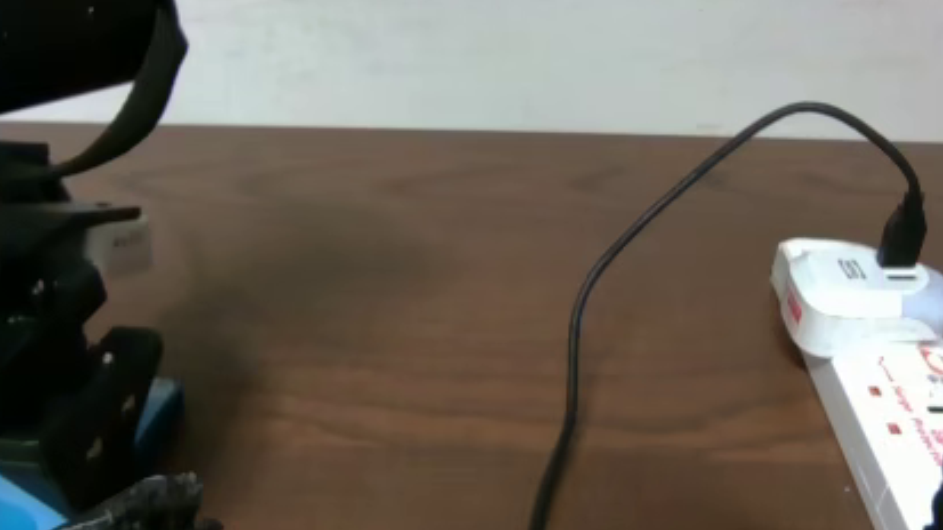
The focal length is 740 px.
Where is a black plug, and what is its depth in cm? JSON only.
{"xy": [903, 236], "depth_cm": 32.4}
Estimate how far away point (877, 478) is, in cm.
28.3
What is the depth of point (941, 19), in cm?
53.7
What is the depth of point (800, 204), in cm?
50.2
